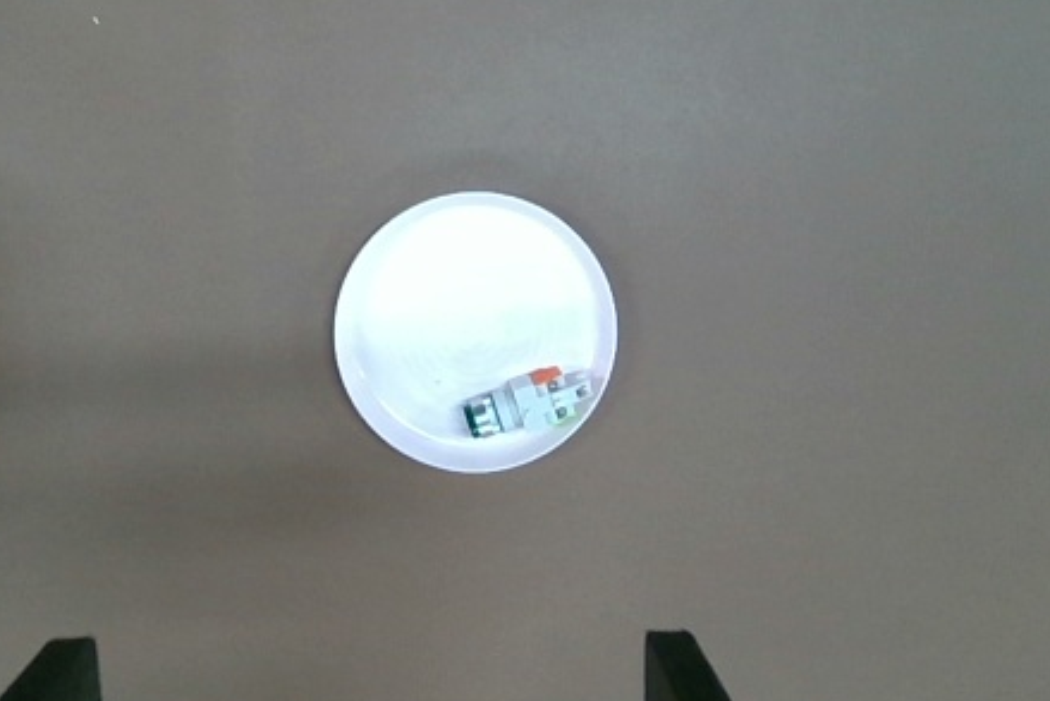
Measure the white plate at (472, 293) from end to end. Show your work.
Physical size ≈ 18.5 cm
Edges: (475, 192), (475, 472)
Apparent size = 472 − 192 = 280 px
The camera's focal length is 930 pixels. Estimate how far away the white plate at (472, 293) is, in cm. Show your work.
Depth = focal length × physical size ÷ apparent size = 930 × 18.5 ÷ 280 = 61.4 cm
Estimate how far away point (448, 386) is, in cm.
62.5
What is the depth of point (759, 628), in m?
0.65
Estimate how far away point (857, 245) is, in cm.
61.5
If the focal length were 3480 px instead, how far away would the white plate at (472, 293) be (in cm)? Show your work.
Depth = focal length × physical size ÷ apparent size = 3480 × 18.5 ÷ 280 = 229.9 cm
